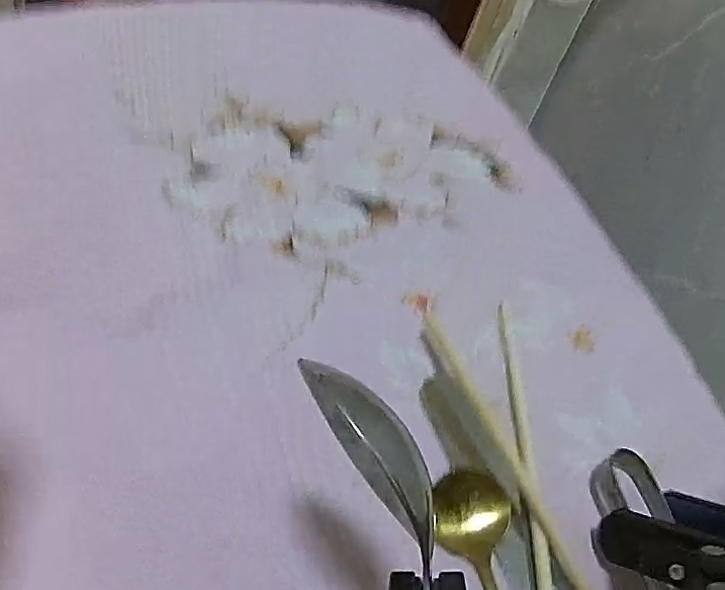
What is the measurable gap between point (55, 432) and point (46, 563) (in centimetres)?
4.4

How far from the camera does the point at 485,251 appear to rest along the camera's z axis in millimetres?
291

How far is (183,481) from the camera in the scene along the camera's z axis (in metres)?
0.180

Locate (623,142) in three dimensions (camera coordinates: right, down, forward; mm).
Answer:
(374, -241, 850)

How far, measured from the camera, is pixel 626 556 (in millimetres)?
166

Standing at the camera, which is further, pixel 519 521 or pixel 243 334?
pixel 243 334

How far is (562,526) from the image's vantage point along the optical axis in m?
0.195

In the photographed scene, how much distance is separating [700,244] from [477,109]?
495mm

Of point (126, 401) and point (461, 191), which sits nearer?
point (126, 401)

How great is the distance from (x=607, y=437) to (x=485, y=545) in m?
0.077

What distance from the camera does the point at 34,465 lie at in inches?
6.79

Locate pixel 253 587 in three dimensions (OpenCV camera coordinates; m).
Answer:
(-0.033, 0.081, 0.161)

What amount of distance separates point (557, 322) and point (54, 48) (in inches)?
13.56

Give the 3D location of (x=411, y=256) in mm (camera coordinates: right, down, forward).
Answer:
(21, -17, 276)

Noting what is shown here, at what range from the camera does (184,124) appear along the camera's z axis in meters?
0.317

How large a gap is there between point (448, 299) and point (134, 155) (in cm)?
16.8

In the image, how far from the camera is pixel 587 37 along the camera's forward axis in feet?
2.926

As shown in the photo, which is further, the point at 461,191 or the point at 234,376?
the point at 461,191

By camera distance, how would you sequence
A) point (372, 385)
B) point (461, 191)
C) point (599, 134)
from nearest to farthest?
point (372, 385)
point (461, 191)
point (599, 134)

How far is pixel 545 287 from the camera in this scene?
0.927ft

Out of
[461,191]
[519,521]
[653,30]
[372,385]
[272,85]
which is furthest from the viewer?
[653,30]

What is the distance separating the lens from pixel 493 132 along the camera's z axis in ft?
1.258

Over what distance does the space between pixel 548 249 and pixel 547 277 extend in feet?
0.081
